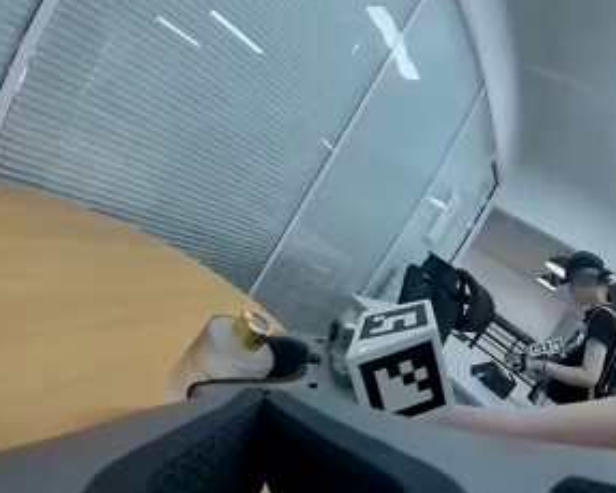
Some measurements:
Of the two, the spot at column 277, row 148 and the spot at column 529, row 213, which one is farther back?
=> The spot at column 529, row 213
What's the distance from my viewpoint to the spot at column 215, row 7 in inches?
=> 28.6 in
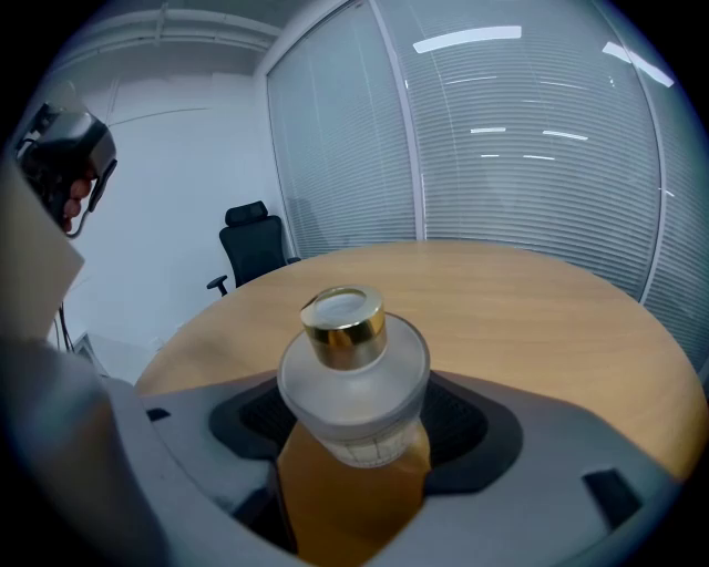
Of the two, the spot at column 254, row 173 and the spot at column 474, row 168, which one is farther back?
=> The spot at column 254, row 173
What's the distance from my viewpoint to the spot at column 493, row 181 in inches?
=> 18.1 in
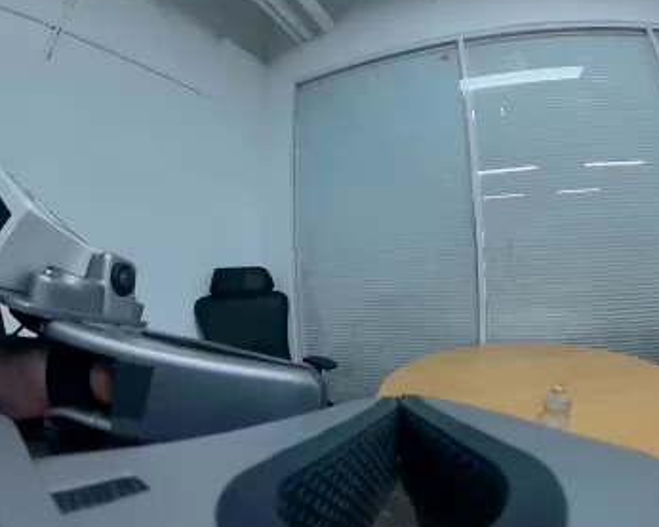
Of the two, the spot at column 631, row 263 and the spot at column 191, row 29, which one is farther back?
=> The spot at column 191, row 29
What's the distance from my viewpoint to the spot at column 336, row 219 in inches?
=> 64.4 in
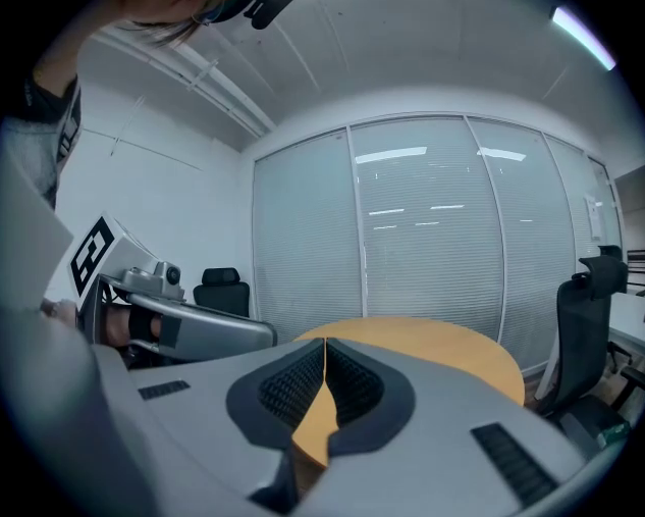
Of the two, the spot at column 281, row 341 and the spot at column 391, row 293, which one is farther back?
=> The spot at column 281, row 341
What's the distance from my viewpoint to the spot at column 357, row 319 in inches?
=> 40.2 in
